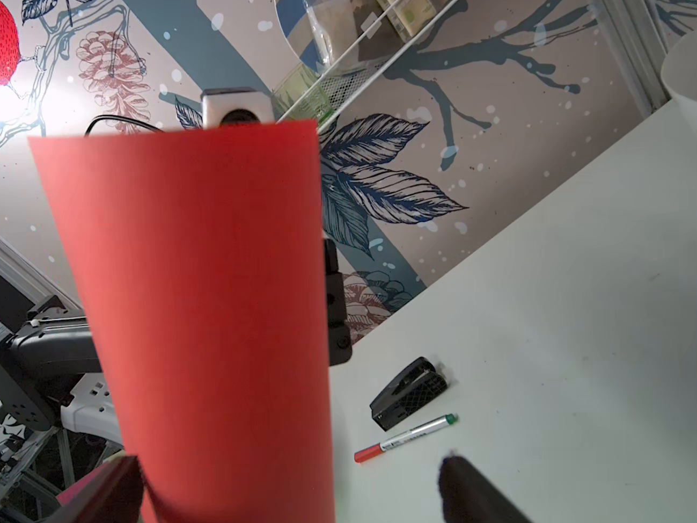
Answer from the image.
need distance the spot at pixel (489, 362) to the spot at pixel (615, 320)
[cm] 13.2 cm
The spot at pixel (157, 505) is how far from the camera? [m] 0.087 m
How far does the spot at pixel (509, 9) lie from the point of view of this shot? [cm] 62.6 cm
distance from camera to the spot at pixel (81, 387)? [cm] 35.5 cm
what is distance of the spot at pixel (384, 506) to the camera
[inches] 17.0 in
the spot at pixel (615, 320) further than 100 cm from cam No
